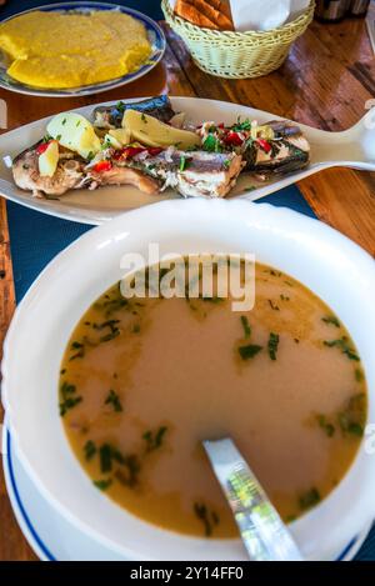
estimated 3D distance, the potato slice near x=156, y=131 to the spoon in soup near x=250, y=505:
324 millimetres
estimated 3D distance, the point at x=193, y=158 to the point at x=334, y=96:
208 millimetres
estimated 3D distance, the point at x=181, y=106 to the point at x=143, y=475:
370 millimetres
